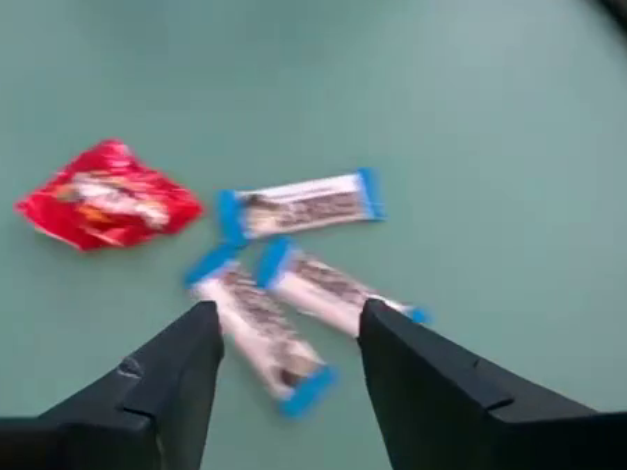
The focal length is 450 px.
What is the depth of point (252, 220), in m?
0.26
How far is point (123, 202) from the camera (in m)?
0.24
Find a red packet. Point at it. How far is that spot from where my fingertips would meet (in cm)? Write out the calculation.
Where the fingertips would meet: pixel (300, 328), depth ≈ 10.9 cm
Red packet: pixel (109, 195), depth ≈ 24.4 cm
Forward = object depth - fingertip depth = 24.4 - 10.9 = 13.5 cm
Right of the fingertips ≈ -9.0 cm
Down from the fingertips ≈ -4.9 cm
Straight-line distance = √(forward² + right² + down²) = √(13.5² + (-9.0)² + (-4.9)²) = 16.9 cm
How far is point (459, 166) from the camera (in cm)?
29.6
